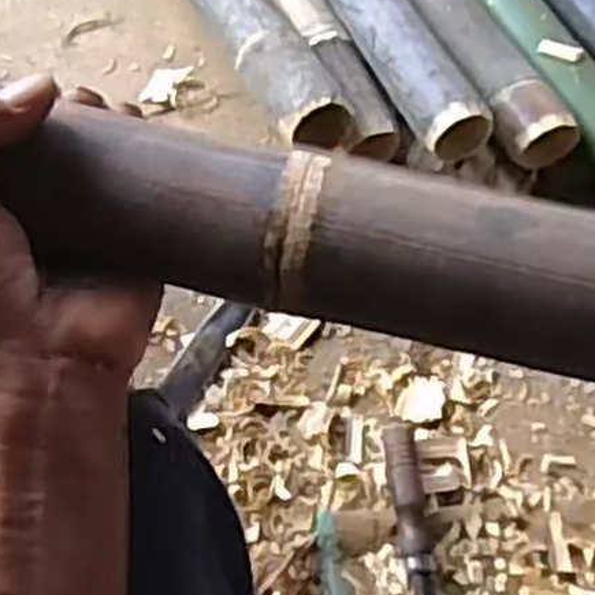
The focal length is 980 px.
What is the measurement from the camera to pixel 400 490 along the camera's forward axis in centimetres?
76.5

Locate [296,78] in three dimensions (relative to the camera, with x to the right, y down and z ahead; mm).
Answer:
(-2, -192, 843)

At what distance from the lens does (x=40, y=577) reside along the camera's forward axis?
31.5cm

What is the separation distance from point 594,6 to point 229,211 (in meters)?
0.782

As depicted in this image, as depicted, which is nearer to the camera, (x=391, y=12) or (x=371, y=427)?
(x=371, y=427)

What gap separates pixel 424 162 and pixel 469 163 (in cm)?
5.4

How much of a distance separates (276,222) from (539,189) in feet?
2.139

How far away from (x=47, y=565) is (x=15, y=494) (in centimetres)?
2.4

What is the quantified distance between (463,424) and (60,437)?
538 mm

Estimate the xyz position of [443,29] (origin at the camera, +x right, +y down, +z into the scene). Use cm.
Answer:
(14.2, -26.2, 94.7)

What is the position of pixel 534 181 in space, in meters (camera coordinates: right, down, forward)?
(0.220, -0.111, 0.935)

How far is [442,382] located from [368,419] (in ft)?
0.234

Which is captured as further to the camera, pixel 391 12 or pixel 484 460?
pixel 391 12

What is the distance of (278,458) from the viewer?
2.590 ft

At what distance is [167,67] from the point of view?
0.983 metres

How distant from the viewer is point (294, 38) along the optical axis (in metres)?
0.890

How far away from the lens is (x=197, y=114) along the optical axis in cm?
96.7

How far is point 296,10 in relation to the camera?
0.955 meters

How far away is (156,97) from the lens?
37.81 inches

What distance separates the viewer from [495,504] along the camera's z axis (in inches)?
30.88
